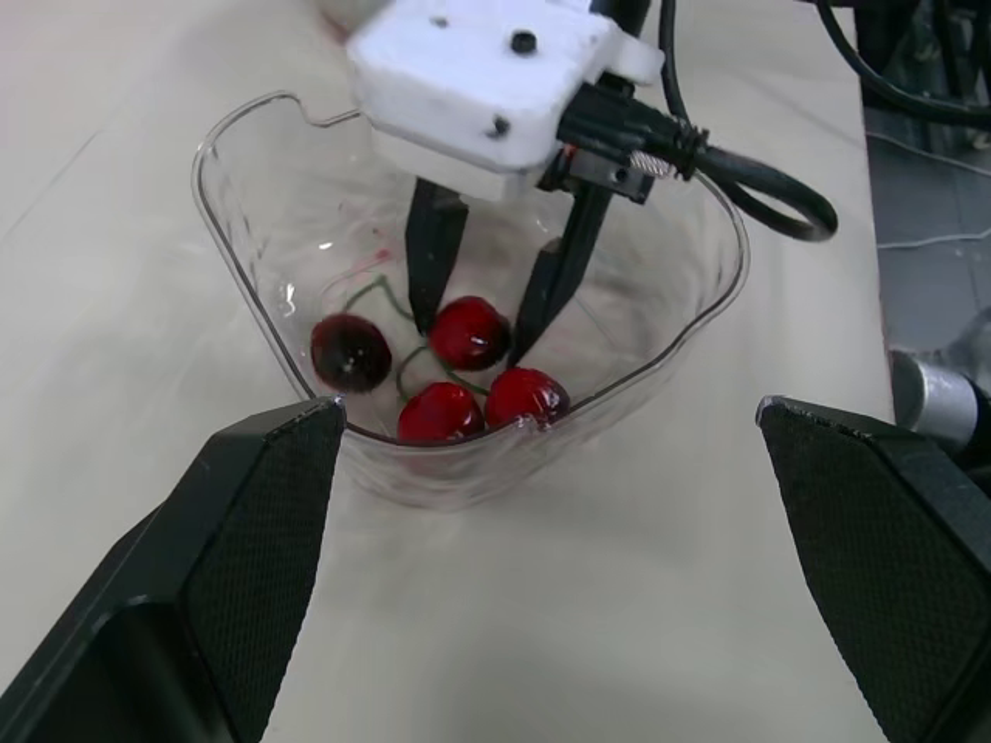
What's the actual width across the dark cherry seen at (349, 349)? Report lengths in inches. Answer in JSON. -> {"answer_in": 1.1}
